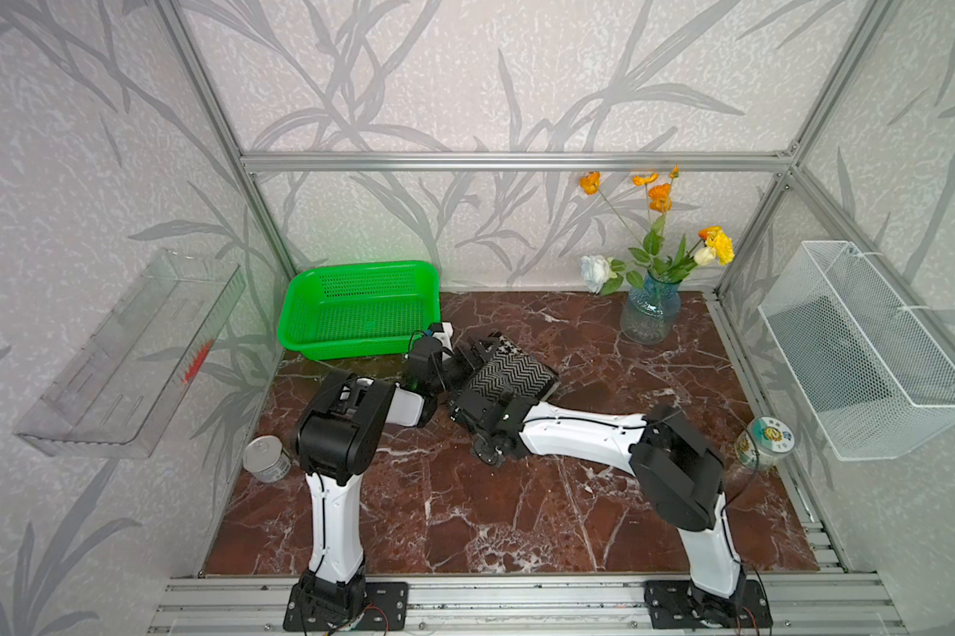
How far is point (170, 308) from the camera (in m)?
0.78
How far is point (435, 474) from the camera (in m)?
0.90
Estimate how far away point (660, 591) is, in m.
0.76
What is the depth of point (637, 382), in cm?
105.5
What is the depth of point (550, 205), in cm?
107.8
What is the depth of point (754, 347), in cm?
115.3
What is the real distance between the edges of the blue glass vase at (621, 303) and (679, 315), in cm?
13.1
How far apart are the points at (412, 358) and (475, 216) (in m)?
0.45
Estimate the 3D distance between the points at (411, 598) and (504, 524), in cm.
20.3
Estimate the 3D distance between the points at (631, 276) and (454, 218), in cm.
45.3
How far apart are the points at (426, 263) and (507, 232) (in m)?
0.23
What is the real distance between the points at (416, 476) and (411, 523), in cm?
9.1
